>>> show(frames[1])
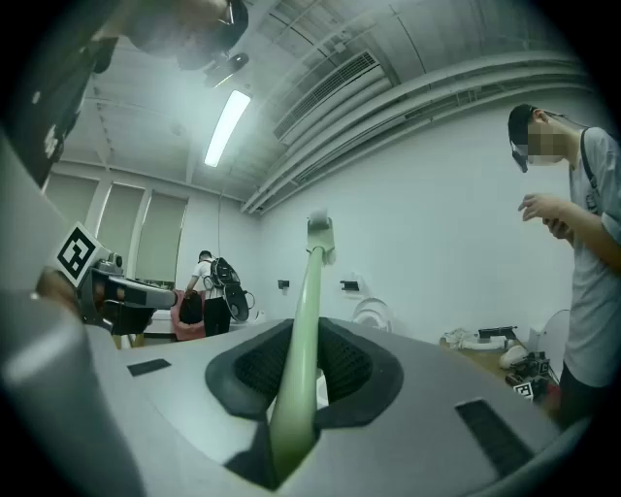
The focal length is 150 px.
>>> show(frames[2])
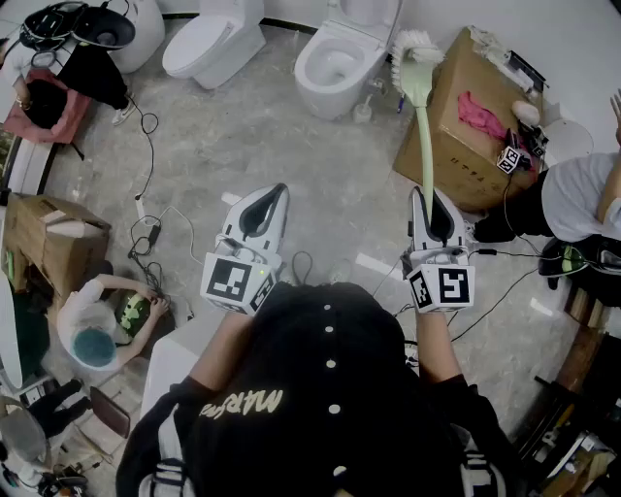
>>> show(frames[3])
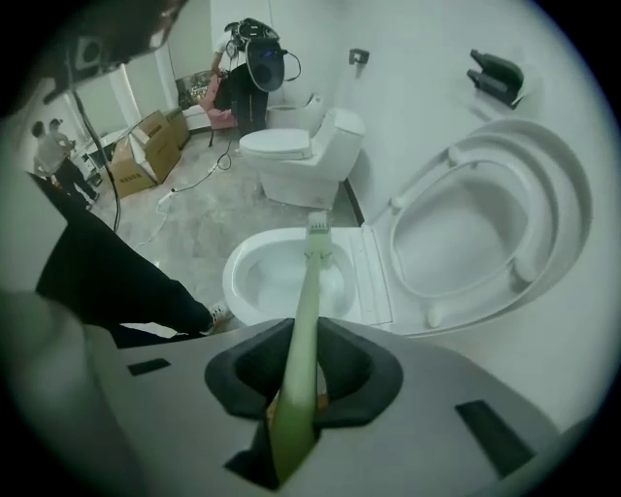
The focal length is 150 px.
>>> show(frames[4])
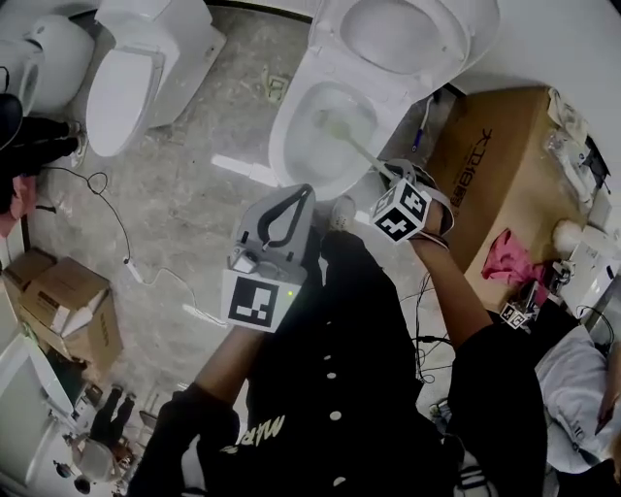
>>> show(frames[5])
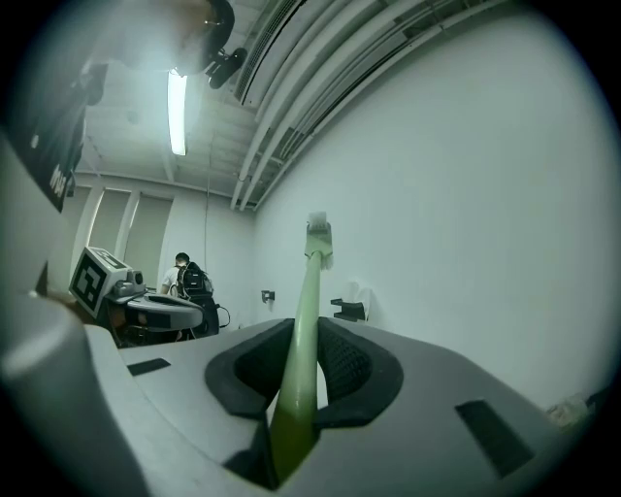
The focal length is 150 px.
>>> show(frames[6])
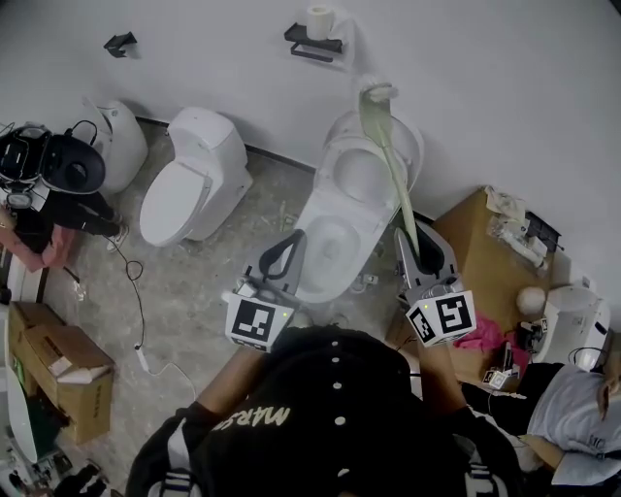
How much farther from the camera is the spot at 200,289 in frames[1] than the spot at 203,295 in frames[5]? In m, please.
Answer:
0.57 m
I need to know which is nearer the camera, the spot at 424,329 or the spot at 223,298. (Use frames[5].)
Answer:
The spot at 424,329
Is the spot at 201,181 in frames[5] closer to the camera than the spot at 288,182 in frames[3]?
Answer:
No
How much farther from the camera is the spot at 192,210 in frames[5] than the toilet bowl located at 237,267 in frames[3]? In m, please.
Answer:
1.64 m
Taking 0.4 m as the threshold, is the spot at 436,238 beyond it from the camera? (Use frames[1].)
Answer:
Yes
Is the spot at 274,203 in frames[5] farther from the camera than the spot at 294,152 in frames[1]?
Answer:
Yes
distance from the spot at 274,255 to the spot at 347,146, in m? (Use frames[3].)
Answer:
~0.65 m
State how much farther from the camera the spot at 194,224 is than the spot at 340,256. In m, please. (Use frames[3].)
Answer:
~0.42 m
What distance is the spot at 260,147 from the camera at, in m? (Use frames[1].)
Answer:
~1.75 m
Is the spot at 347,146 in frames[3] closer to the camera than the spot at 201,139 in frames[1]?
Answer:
Yes
